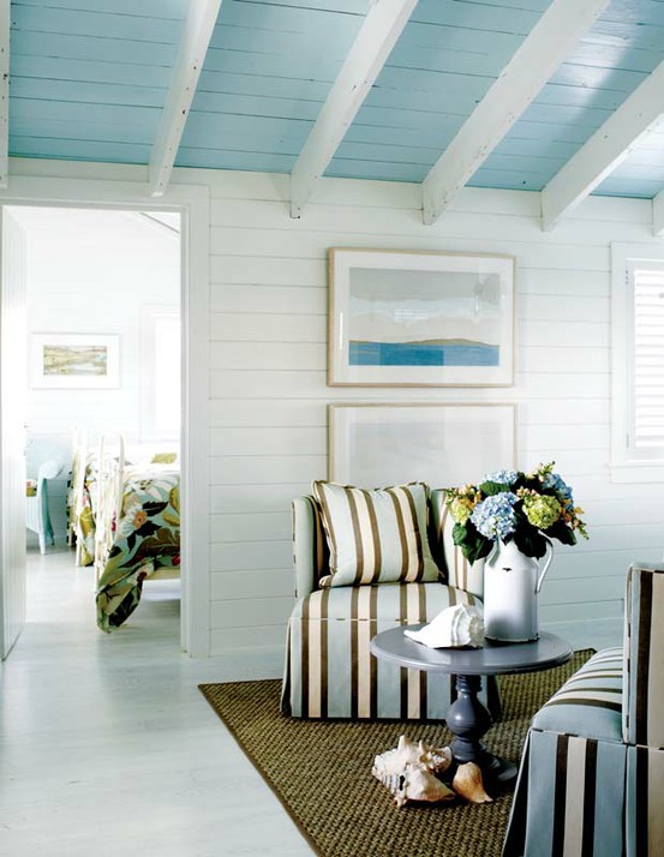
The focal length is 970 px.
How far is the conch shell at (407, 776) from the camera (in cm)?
293.8
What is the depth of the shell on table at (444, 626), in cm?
301.4
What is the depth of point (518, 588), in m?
3.11
